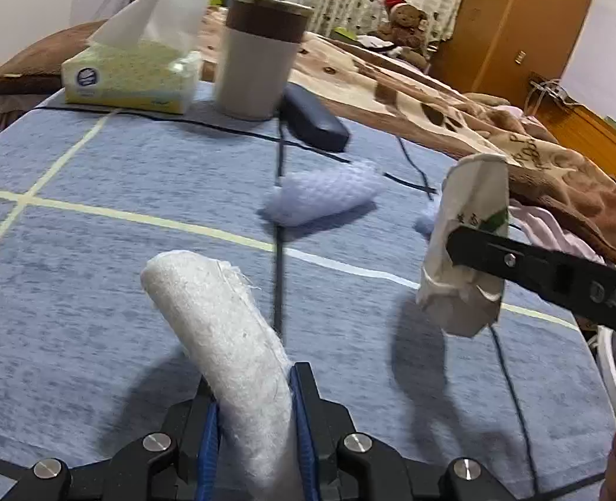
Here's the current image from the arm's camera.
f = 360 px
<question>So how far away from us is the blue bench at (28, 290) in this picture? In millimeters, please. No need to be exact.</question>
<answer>138 millimeters</answer>
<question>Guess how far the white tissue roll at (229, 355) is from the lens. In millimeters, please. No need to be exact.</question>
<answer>95 millimeters</answer>
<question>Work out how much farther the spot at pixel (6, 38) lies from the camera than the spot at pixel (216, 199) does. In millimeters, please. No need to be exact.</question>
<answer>616 millimeters</answer>
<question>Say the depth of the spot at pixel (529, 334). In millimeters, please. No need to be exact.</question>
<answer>255 millimeters</answer>
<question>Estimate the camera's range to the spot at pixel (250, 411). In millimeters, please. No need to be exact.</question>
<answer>91 millimeters</answer>
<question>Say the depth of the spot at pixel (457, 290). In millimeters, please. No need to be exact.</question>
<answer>167 millimeters</answer>
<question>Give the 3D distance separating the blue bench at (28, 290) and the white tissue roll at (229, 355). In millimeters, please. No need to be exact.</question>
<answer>123 millimeters</answer>
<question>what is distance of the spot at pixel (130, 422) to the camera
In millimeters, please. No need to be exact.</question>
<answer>118 millimeters</answer>
